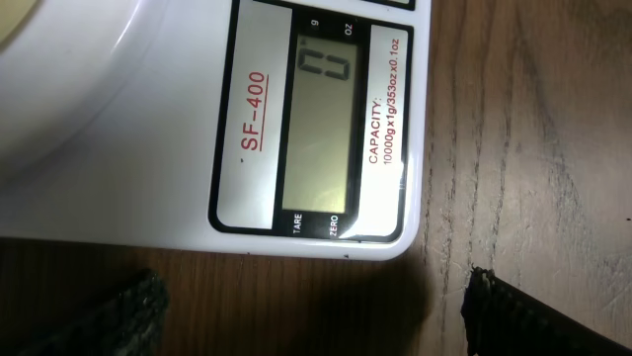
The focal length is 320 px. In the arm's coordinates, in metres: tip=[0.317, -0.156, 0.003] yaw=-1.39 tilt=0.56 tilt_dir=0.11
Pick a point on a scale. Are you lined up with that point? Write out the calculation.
Scale: at (211, 123)
Going straight down, the gripper lands at: (313, 281)
Error right in the image ~ -0.030 m
Error up in the image ~ 0.048 m
Image right, in the arm's axes = (cos(yaw), sin(yaw)) = (cos(-1.39), sin(-1.39)) = (0.180, -0.984)
Image up, in the arm's axes = (-sin(yaw), cos(yaw)) = (0.984, 0.180)
Move = error right * image right + error up * image up = -0.030 * (0.180, -0.984) + 0.048 * (0.984, 0.180) = (0.042, 0.038) m
Target = tip + move = (0.317, -0.156) + (0.042, 0.038) = (0.359, -0.118) m
Distance to move = sqrt(0.042**2 + 0.038**2) = 0.057 m
Lined up (within 0.02 m)? 0.057 >= 0.02, so no
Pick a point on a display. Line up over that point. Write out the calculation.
Display: at (326, 68)
Going straight down, the gripper lands at: (313, 281)
Error right in the image ~ 0.002 m
Error up in the image ~ 0.067 m
Image right, in the arm's axes = (cos(yaw), sin(yaw)) = (cos(-1.39), sin(-1.39)) = (0.180, -0.984)
Image up, in the arm's axes = (-sin(yaw), cos(yaw)) = (0.984, 0.180)
Move = error right * image right + error up * image up = 0.002 * (0.180, -0.984) + 0.067 * (0.984, 0.180) = (0.066, 0.010) m
Target = tip + move = (0.317, -0.156) + (0.066, 0.010) = (0.383, -0.146) m
Distance to move = sqrt(0.066**2 + 0.010**2) = 0.067 m
Lined up before the move (within 0.02 m)? 0.067 >= 0.02, so no
